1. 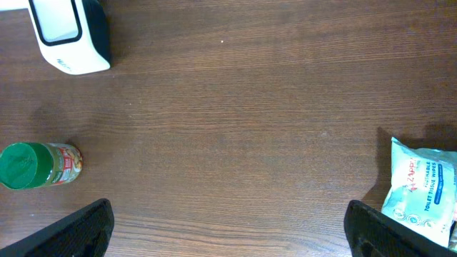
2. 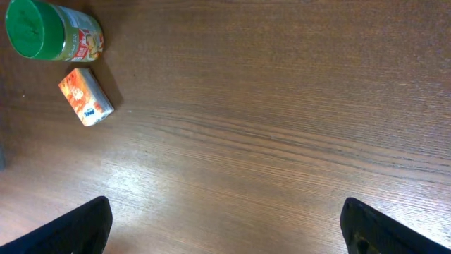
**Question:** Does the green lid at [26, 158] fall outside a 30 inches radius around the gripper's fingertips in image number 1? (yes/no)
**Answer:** No.

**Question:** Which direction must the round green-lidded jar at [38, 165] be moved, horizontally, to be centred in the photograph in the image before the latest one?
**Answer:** Right.

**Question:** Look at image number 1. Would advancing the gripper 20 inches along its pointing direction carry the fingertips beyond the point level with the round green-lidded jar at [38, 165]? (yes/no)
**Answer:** Yes.

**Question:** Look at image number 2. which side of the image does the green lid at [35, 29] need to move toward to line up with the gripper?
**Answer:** Right.

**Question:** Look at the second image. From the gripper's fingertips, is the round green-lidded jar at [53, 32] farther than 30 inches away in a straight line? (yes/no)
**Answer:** No.

